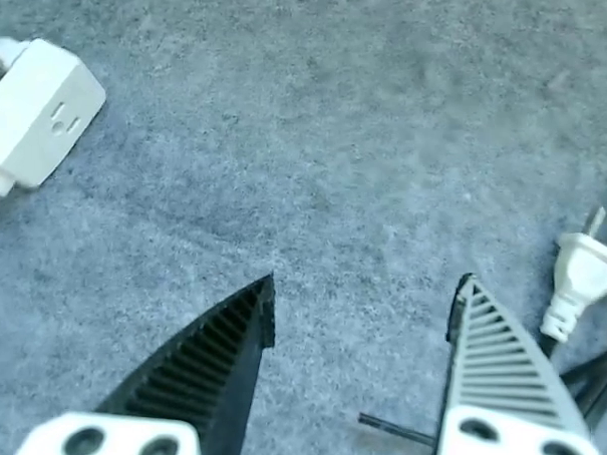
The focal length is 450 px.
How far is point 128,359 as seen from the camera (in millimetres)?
167

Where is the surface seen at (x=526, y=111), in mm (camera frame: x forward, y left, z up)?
(195, -95, 50)

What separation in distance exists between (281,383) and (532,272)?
0.345 ft

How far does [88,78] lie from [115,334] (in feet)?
0.322

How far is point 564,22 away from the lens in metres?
0.208

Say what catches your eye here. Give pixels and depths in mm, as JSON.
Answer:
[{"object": "end white socket", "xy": [36, 114], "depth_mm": 160}]

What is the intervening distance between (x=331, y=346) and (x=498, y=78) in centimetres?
13.6

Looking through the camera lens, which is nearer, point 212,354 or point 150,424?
point 150,424

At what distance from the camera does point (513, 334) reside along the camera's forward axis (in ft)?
0.328

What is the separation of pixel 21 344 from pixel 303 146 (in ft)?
0.431

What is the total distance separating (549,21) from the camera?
8.19 inches

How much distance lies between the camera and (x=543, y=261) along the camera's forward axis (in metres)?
0.178

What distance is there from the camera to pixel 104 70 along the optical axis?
0.197 meters

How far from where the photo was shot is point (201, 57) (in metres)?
0.199

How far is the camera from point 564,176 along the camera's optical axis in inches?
7.39

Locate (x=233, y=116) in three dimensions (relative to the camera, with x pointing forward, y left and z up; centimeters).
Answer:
(19.2, 3.0, 4.7)

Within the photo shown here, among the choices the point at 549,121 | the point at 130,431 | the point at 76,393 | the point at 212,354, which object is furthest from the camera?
the point at 549,121

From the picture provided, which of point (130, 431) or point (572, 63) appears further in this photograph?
point (572, 63)
